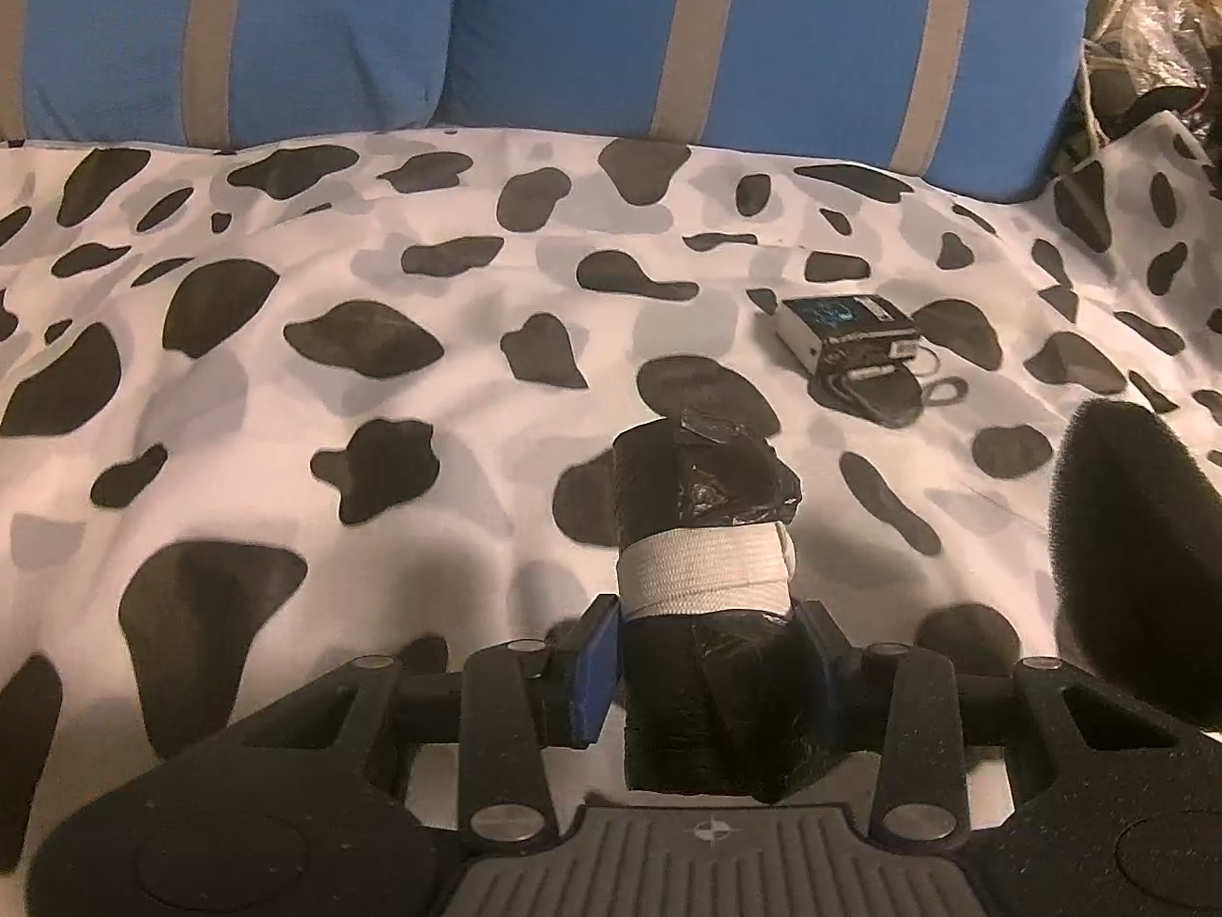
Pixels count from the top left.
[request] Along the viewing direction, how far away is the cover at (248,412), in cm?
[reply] Looks like 26.2 centimeters.
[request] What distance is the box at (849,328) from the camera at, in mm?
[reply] The depth is 377 millimeters.
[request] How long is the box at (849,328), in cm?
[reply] Roughly 8.1 centimeters at its longest.
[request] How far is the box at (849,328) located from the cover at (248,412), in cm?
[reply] Best guess: 31.0 centimeters.
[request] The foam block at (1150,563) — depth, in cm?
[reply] The foam block at (1150,563) sits about 18.8 centimeters away.
